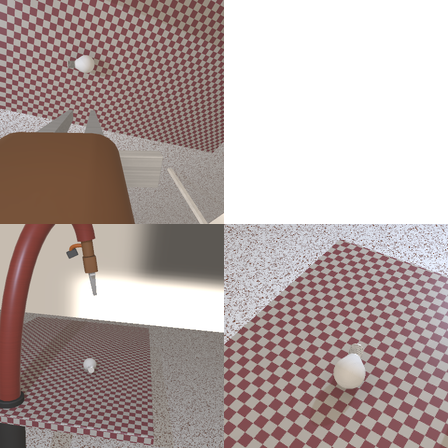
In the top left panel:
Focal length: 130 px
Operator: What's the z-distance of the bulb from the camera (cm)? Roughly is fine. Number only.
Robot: 40
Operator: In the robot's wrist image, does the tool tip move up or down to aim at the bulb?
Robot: up
